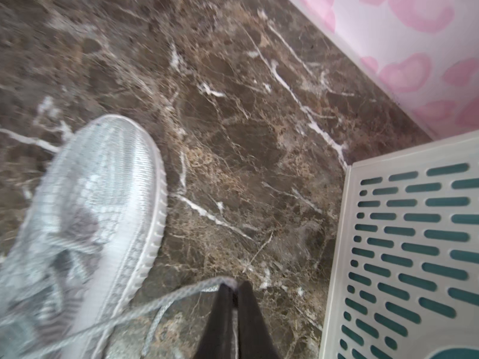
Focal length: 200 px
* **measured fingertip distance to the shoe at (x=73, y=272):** 10.8 centimeters.
